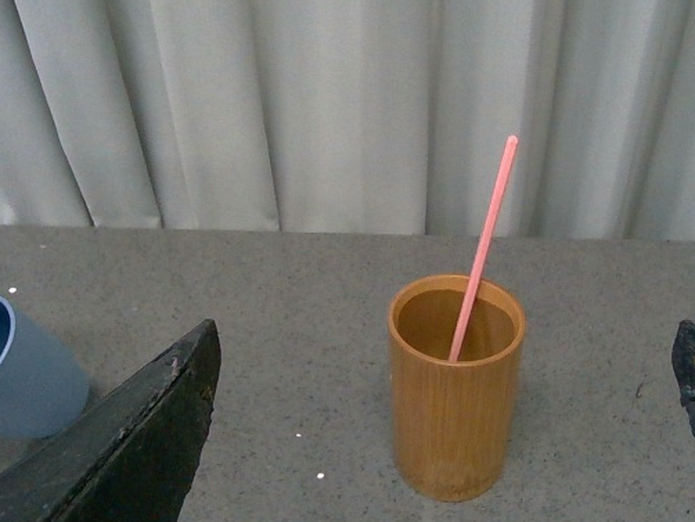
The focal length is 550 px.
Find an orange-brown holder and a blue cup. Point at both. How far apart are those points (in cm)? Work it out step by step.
Orange-brown holder: at (454, 406), depth ≈ 31.8 cm
Blue cup: at (8, 369), depth ≈ 33.6 cm
Offset across the image ≈ 27.3 cm
Depth offset = 33.6 - 31.8 = 1.8 cm
Distance = sqrt(offset across the image^2 + depth offset^2) = sqrt(27.3^2 + 1.8^2) = 27.4 cm
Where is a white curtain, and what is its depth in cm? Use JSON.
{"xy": [363, 39], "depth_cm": 52.3}
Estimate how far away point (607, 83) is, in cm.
57.6
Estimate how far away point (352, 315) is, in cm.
52.6
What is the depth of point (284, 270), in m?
0.58
